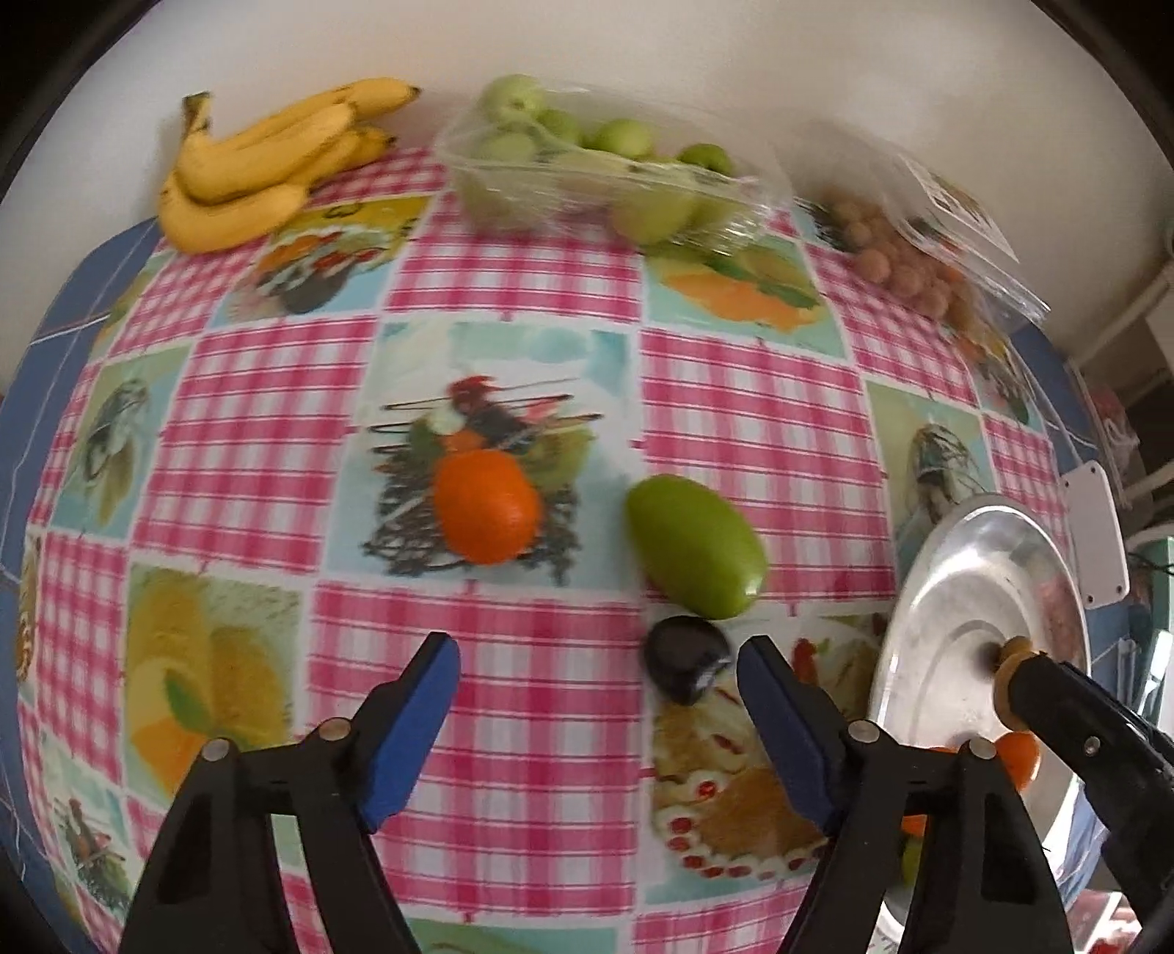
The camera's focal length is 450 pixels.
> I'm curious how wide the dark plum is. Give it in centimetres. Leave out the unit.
2.8
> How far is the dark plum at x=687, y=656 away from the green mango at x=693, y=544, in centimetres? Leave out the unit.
3.6
